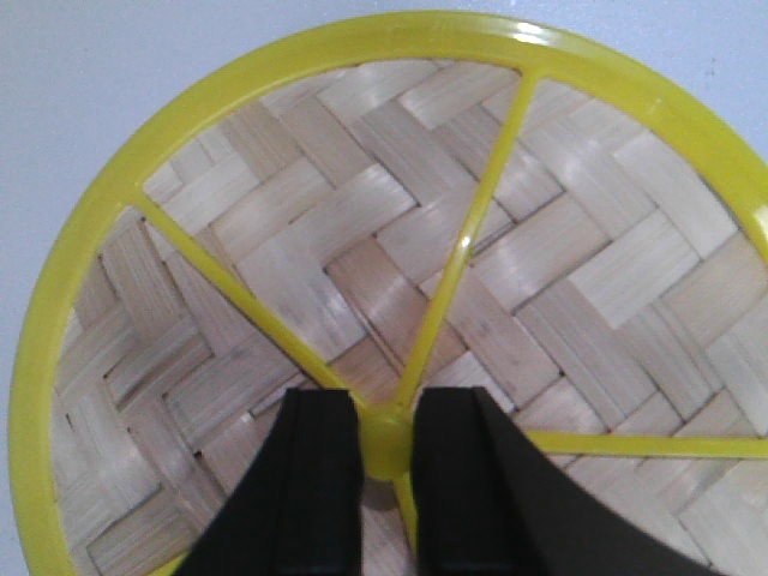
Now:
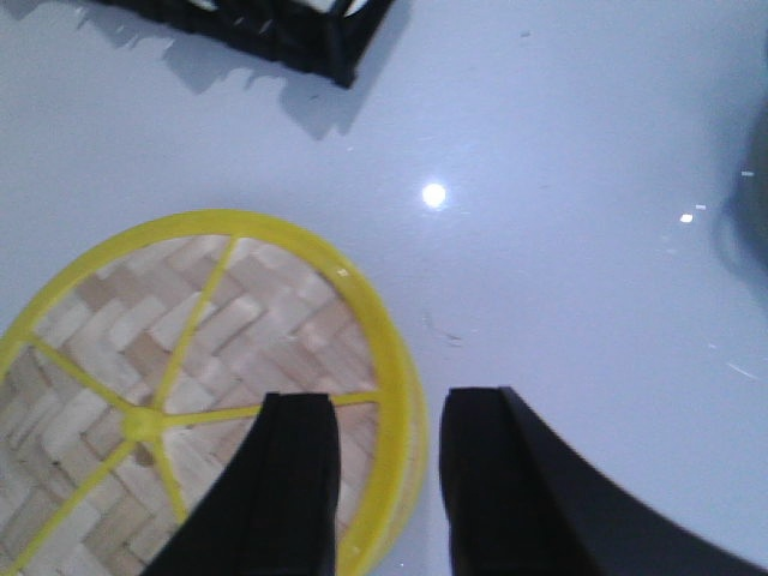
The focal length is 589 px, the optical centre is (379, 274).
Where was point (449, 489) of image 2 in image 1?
on the gripper
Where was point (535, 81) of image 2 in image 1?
out of view
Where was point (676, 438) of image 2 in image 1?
out of view
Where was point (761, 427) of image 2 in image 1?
out of view
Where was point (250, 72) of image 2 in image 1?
out of view
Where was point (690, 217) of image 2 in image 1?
out of view
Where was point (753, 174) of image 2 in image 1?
out of view
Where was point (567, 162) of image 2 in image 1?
out of view
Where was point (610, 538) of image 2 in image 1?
on the gripper
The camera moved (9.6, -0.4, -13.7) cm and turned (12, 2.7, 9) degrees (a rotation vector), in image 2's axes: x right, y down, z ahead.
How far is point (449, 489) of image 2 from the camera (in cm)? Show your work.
In image 1: it moves with the camera, so can't triangulate
Depth ≈ 9.2 cm
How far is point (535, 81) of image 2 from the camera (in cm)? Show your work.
In image 1: out of view, so can't triangulate
Depth ≈ 46.4 cm
